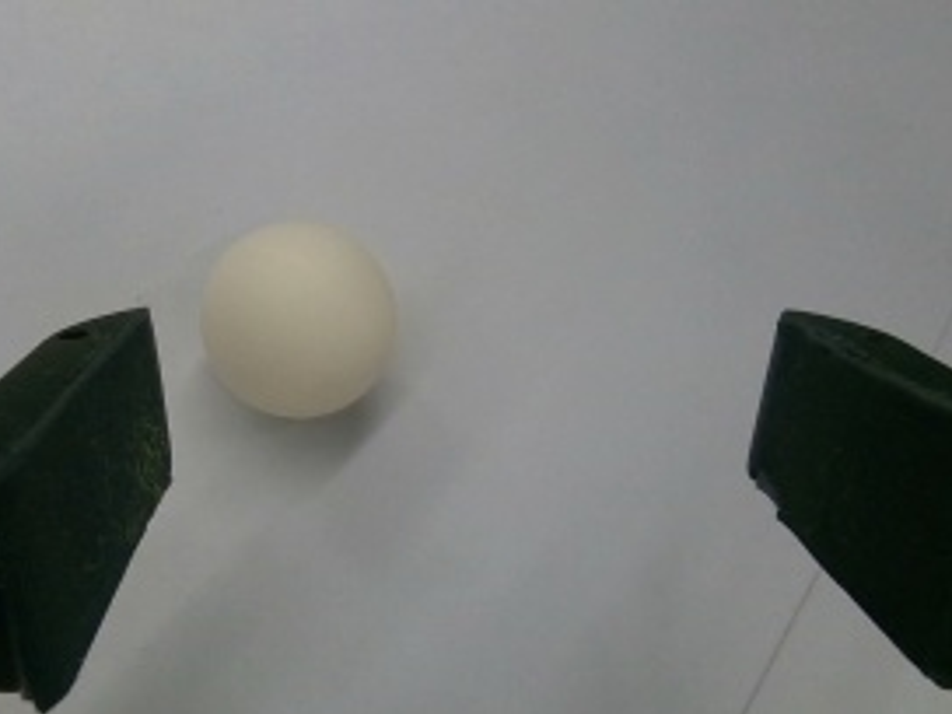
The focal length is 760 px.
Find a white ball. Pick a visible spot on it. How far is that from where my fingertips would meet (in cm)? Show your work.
Where the fingertips would meet: at (445, 386), depth ≈ 10.8 cm
White ball: at (295, 306), depth ≈ 14.1 cm
Ahead = object depth − fingertip depth = 14.1 − 10.8 = 3.3 cm
Right of the fingertips ≈ -2.6 cm
Down from the fingertips ≈ -1.6 cm
Total distance = √(ahead² + right² + down²) = √(3.3² + (-2.6)² + (-1.6)²) = 4.5 cm
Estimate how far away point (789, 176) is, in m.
0.244
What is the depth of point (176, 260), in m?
0.180
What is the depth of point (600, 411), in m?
0.188
